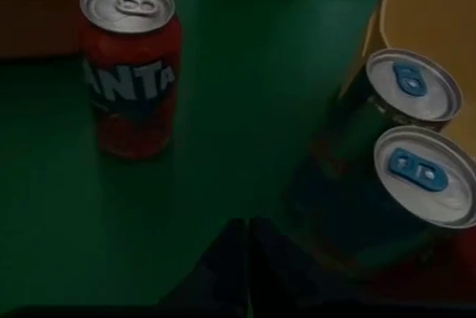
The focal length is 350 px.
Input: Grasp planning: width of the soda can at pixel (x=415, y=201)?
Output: 4.7 centimeters.
